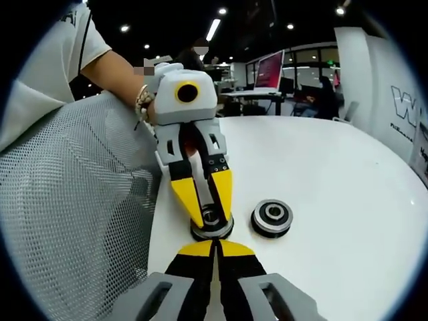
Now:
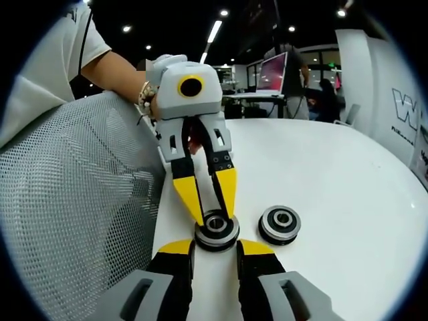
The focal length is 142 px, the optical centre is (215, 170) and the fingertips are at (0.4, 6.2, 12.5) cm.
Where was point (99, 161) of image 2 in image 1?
[99, 160]
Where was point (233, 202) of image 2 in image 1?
[229, 201]
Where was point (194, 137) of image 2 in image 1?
[190, 141]
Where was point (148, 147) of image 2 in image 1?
[146, 147]
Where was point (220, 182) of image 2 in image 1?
[216, 183]
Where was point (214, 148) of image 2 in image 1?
[209, 152]
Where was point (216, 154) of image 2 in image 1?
[211, 157]
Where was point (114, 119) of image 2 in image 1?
[113, 119]
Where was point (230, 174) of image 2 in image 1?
[225, 176]
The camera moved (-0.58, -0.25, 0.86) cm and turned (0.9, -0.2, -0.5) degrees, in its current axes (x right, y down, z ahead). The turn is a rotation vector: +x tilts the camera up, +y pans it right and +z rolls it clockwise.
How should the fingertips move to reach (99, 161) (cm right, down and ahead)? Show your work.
Same point in image 1: (99, 160)
Lens distortion: too large to triangulate
Depth by eye ≈ 13.2 cm
Right of the camera ≈ -14.3 cm
Down from the camera ≈ -1.2 cm
Offset = (right, down, depth) - fingertips = (-14.3, -1.2, 13.2) - (0.4, 6.2, 12.5) = (-14.7, -7.4, 0.7) cm
Is that point where the fingertips would close? no
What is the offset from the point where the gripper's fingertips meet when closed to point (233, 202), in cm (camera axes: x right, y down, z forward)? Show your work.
Same point in image 1: (229, 201)
Lens distortion: small
Corrected for the turn = (229, 201) rotated by (-0.9, 0.2, 0.5) degrees = (229, 203)
Parallax in x = 229 - 233 = -4 px, too small to triangulate
Depth by eye ≈ 13.3 cm
Right of the camera = (x - centre x) * depth / focal length = (233 - 215) * 13.3 / 142 = 1.7 cm
Down from the camera = (y - centre y) * depth / focal length = (202 - 170) * 13.3 / 142 = 3.0 cm
Offset = (right, down, depth) - fingertips = (1.7, 3.0, 13.3) - (0.4, 6.2, 12.5) = (1.3, -3.2, 0.8) cm
Is that point where the fingertips would close? no
